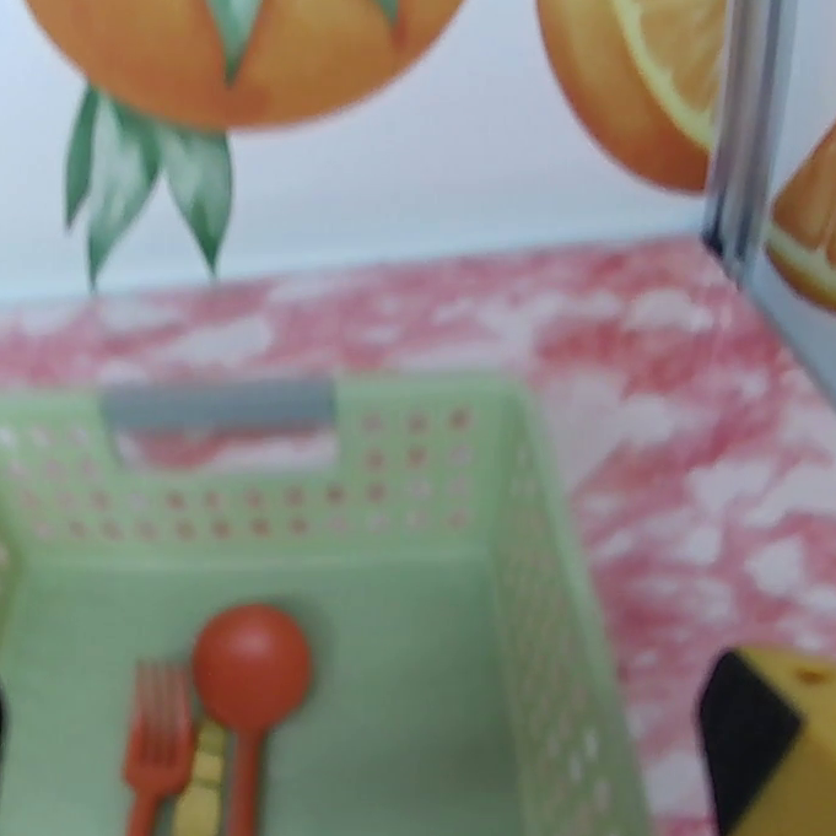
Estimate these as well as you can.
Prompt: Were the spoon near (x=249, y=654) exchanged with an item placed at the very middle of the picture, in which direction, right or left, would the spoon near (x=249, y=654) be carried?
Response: Right

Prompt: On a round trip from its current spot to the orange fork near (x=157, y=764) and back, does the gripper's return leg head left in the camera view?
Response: No

